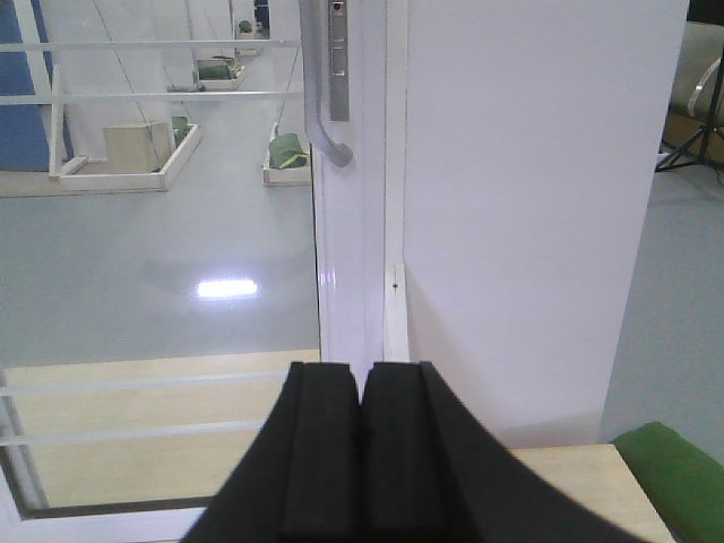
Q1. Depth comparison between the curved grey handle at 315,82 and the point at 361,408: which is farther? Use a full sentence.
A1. Of the pair the curved grey handle at 315,82 and the point at 361,408, the one farther out is the curved grey handle at 315,82.

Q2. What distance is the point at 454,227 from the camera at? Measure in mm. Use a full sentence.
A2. The range from the camera to the point at 454,227 is 889mm.

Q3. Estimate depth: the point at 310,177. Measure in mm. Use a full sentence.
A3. The depth of the point at 310,177 is 840mm.

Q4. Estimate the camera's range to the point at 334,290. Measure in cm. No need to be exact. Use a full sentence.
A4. From where the picture was taken, the point at 334,290 is about 91cm away.

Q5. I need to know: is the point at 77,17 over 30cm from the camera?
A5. Yes.

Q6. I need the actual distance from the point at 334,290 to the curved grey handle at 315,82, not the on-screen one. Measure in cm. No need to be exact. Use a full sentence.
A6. The real-world distance between the point at 334,290 and the curved grey handle at 315,82 is approximately 33cm.

